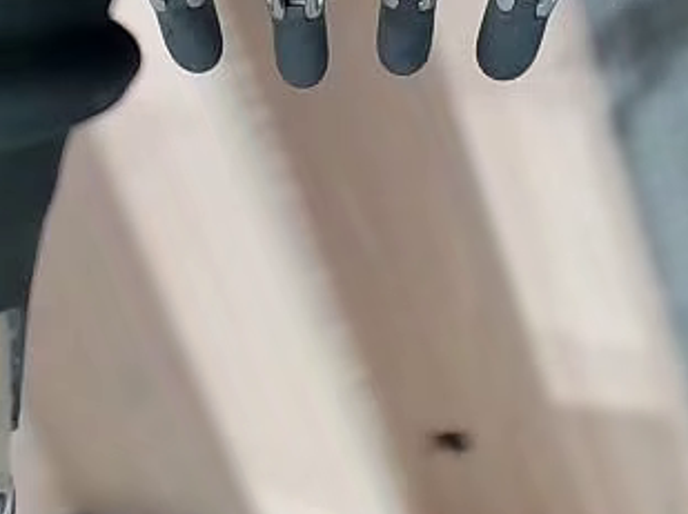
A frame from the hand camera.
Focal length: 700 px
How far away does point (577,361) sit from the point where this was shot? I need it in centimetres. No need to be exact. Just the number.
71

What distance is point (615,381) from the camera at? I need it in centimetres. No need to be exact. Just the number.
70

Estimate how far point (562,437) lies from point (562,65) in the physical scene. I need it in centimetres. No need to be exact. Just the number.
37

